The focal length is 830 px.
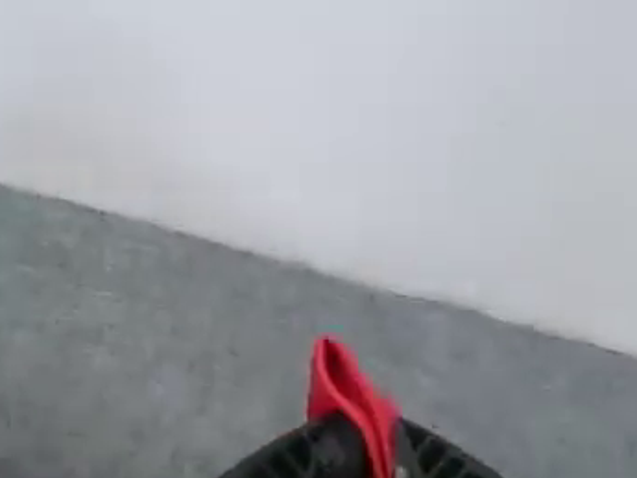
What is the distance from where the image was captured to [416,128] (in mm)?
451

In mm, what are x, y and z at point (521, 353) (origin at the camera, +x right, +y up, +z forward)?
(118, -67, 473)

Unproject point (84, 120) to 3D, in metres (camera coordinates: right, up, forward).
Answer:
(-0.126, 0.064, 0.481)

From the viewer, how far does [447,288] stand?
0.520 meters

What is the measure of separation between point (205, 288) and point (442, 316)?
13.5cm

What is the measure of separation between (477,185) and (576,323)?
0.129m

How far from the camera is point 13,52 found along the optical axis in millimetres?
460

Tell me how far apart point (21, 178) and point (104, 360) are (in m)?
0.143

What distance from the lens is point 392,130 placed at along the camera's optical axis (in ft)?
1.490

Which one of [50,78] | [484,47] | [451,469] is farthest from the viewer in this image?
[50,78]

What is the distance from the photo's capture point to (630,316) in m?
0.514

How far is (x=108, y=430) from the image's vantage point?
1.309ft

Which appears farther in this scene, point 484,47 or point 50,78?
point 50,78

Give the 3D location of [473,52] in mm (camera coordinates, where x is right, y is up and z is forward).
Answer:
(78, 94, 417)

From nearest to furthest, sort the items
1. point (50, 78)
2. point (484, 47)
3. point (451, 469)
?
point (451, 469), point (484, 47), point (50, 78)

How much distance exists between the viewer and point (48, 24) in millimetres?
446

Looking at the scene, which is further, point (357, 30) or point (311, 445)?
point (357, 30)

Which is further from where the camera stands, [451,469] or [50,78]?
[50,78]

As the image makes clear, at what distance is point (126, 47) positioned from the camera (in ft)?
1.468

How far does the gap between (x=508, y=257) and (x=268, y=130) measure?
0.529 feet

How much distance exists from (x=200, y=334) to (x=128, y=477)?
0.087 meters

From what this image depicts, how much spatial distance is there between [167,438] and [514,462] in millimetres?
174

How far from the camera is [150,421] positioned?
405 millimetres
